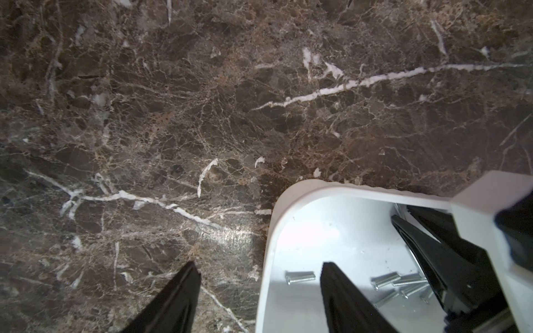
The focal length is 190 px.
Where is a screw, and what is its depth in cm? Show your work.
Pixel: (384, 280)
Edge pixels: (371, 285), (397, 273)
Span in pixels = sqrt((397 - 371)^2 + (285 - 273)^2) = 29 px
True span ≈ 3.3 cm
Depth = focal length * true span / span in pixels = 190 * 3.3 / 29 = 21.6 cm
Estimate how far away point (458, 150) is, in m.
0.200
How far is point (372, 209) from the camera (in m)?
0.202
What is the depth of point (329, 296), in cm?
8.4
